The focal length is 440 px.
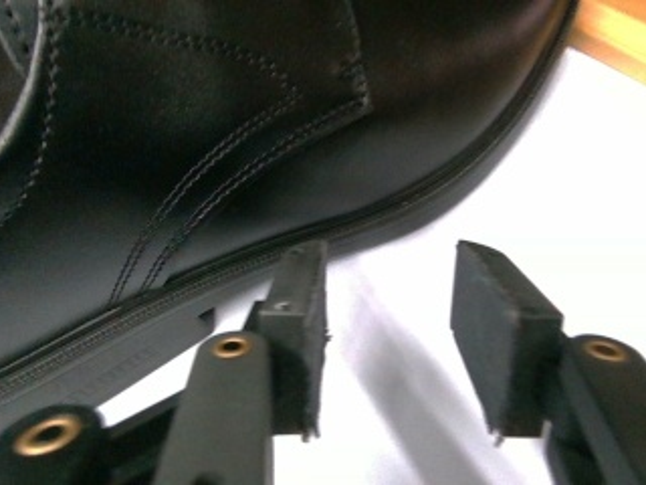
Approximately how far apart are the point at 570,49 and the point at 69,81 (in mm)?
191

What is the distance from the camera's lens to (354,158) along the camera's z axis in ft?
0.413

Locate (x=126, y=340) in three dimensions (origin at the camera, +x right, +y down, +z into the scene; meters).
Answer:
(-0.057, 0.029, 0.131)

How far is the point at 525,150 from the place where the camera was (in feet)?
0.531

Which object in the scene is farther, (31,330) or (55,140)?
(31,330)

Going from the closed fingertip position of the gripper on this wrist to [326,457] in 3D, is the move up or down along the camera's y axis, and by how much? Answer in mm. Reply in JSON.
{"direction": "down", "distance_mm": 54}

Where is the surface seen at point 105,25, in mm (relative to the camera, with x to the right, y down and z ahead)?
(-42, -42, 87)

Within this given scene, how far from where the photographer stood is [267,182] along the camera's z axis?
11.8 cm

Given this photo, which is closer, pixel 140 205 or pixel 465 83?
pixel 140 205

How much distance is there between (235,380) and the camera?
64 mm

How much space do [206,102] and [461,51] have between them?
0.079 metres

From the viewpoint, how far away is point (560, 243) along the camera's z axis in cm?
14.1

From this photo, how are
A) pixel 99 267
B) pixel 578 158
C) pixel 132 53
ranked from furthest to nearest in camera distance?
pixel 578 158 → pixel 99 267 → pixel 132 53

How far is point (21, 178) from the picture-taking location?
0.093 meters

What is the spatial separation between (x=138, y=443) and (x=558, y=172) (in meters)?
0.154

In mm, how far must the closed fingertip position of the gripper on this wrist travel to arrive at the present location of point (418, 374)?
40

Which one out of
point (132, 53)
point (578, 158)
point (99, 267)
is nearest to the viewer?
point (132, 53)

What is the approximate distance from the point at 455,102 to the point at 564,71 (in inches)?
3.07

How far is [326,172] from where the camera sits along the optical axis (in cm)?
12.4

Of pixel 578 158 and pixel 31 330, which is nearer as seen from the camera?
pixel 31 330

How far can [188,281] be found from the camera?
12.9cm

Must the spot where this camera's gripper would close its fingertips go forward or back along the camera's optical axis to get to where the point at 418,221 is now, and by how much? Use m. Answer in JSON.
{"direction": "forward", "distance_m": 0.044}

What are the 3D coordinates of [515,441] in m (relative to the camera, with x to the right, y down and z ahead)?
(0.053, 0.055, 0.117)

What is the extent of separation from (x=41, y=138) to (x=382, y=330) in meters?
0.102

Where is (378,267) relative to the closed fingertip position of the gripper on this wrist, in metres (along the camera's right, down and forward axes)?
(0.004, 0.002, 0.037)

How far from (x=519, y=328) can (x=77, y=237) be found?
3.81 inches

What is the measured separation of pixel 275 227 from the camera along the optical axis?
0.423ft
